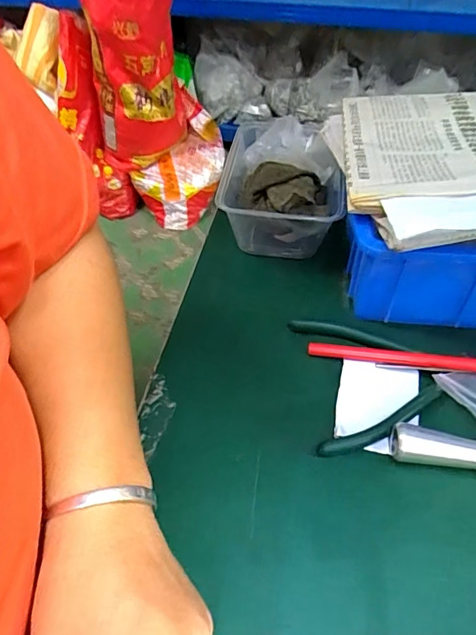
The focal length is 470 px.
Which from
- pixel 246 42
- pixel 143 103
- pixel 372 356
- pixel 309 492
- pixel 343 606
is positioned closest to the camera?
pixel 343 606

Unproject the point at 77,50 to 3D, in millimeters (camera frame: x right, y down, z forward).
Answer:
(-626, -1045, 1839)

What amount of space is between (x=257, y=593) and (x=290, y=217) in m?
0.275

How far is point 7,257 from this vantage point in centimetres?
21.3

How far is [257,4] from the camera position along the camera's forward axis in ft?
7.644

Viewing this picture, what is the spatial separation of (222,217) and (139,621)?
1.073ft

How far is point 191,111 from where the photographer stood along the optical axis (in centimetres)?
212.1

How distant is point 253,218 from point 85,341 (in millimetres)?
199

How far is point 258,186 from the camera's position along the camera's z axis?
1.448 feet

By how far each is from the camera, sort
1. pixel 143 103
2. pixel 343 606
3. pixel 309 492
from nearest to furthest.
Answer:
pixel 343 606 → pixel 309 492 → pixel 143 103

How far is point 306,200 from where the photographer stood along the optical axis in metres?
0.414

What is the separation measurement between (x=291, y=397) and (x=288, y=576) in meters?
0.118

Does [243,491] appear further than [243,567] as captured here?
Yes

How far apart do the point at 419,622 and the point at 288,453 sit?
4.49 inches

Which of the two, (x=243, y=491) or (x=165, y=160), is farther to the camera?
(x=165, y=160)

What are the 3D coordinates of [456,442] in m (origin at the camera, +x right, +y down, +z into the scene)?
(0.138, 0.079, 0.296)

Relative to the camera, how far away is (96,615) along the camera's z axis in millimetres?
178

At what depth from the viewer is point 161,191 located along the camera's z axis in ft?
5.886

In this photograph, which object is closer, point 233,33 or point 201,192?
point 201,192

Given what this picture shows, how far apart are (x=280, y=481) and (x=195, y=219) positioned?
1.591 m

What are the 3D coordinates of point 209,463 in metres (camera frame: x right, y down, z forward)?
(-0.019, 0.096, 0.311)

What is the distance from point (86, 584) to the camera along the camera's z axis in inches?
7.36

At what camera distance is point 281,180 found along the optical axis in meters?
0.440
